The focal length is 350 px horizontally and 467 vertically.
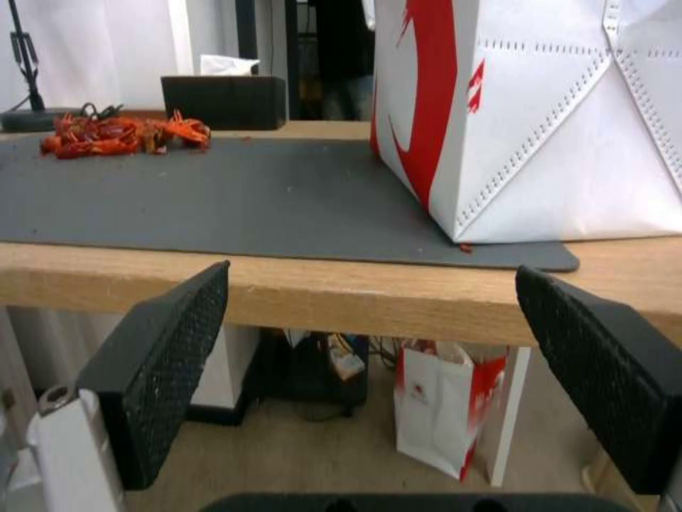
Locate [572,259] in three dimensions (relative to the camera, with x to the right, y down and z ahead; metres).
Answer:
(0.153, 0.001, 0.227)

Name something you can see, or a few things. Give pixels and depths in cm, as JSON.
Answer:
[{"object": "mat", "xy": [214, 192], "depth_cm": 35.0}]

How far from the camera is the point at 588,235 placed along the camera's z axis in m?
0.253

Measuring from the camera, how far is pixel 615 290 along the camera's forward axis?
0.651ft

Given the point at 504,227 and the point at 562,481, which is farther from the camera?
the point at 562,481

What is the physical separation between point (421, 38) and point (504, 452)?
0.945 meters

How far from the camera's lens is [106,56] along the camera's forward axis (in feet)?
2.868

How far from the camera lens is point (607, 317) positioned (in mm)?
87

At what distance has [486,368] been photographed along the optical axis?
0.925 meters

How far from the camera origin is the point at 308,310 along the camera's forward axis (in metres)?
0.205

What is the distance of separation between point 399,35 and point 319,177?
0.140m

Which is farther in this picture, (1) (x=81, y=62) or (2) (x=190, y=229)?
(1) (x=81, y=62)

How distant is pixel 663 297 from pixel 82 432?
0.264 meters

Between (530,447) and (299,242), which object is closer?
(299,242)

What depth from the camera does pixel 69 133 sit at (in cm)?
51.1

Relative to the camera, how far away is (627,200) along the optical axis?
0.817 feet

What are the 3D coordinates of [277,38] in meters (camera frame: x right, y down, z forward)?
(-0.250, -0.642, 1.342)

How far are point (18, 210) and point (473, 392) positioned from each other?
0.937 metres
